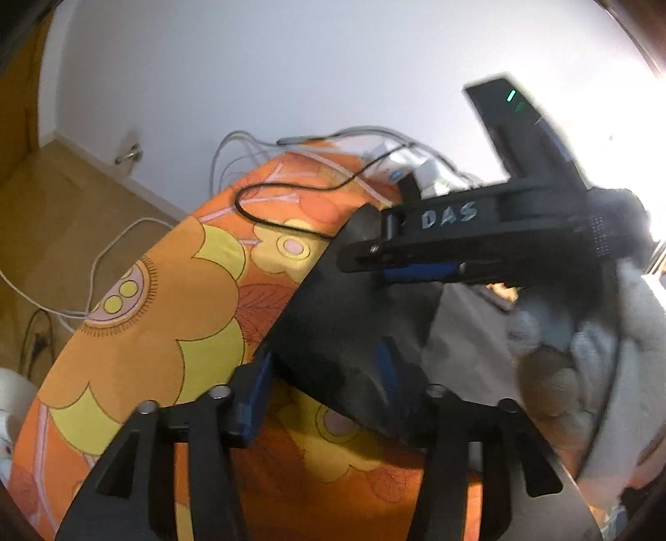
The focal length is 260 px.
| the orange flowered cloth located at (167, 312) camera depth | 4.4 inches |
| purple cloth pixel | no purple cloth visible |
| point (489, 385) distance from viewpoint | 6.1 inches |
